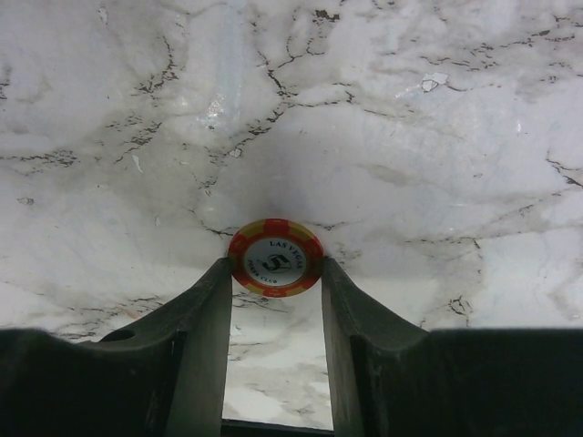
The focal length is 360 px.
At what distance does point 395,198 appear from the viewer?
0.132m

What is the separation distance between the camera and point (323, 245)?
144 mm

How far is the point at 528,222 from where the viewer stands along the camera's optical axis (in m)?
0.136

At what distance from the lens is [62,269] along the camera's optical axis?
0.158m

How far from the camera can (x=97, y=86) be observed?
0.113m

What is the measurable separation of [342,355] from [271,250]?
0.069 metres

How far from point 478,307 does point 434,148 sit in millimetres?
84

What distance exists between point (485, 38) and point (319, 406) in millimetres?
203

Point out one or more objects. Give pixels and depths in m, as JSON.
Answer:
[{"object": "red-and-yellow poker chip", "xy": [275, 258], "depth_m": 0.144}]

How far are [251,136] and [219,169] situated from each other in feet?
0.058

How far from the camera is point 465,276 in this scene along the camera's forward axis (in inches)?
5.96

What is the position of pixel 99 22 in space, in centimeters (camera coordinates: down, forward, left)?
(-5.7, 10.3, 5.6)

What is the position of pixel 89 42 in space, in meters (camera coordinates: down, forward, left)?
(-0.053, 0.106, 0.061)

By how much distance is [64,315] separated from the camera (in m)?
0.175

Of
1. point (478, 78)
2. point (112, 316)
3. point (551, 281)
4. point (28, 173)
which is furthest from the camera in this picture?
point (112, 316)

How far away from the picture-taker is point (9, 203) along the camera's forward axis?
13.9 centimetres

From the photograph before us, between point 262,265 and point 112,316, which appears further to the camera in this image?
point 112,316

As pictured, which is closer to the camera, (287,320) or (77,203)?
(77,203)
